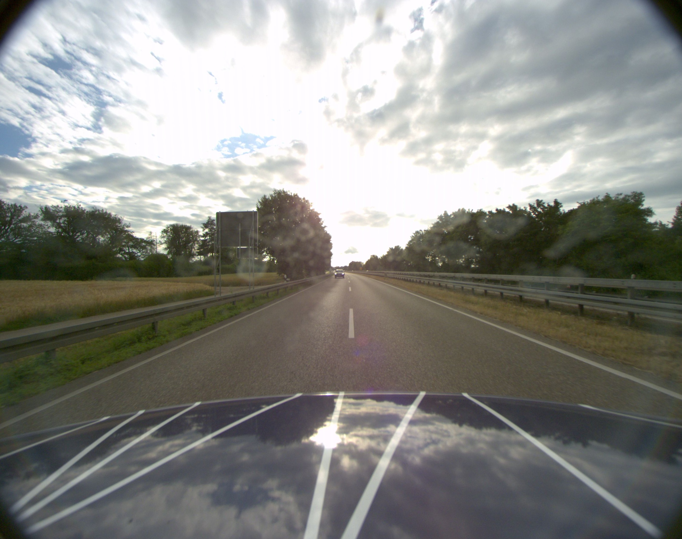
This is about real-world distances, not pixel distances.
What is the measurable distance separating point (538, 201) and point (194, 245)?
81.0 m

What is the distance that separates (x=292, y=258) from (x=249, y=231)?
16482mm

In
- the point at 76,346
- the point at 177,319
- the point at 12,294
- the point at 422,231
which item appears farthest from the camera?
the point at 422,231

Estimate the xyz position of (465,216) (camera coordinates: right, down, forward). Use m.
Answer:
(18.98, -8.60, 37.04)

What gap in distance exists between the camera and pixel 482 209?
36.5m

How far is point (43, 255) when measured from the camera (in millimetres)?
30383

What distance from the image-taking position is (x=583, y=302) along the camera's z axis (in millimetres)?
7025

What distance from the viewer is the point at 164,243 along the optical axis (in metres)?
69.2

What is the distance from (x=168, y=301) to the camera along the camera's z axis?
1778 centimetres

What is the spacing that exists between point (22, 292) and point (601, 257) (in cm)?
4362

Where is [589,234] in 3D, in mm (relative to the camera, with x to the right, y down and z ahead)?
(19906, -3064, 19273)

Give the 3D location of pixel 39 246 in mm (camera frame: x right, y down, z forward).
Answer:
(-37854, -3221, 29910)

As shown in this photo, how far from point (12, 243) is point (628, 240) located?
66.2m

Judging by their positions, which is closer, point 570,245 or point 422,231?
point 570,245

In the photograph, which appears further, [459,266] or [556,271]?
[459,266]

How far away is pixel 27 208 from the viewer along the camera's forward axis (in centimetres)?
3353

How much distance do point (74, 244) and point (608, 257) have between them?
57754mm

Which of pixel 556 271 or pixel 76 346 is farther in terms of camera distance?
pixel 556 271

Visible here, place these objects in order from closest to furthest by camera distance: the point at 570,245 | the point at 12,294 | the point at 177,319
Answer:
the point at 177,319, the point at 12,294, the point at 570,245

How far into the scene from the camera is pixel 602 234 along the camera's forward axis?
18616 mm

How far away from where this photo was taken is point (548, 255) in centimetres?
2532

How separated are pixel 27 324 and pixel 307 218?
24.2 meters

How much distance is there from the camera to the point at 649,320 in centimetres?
552
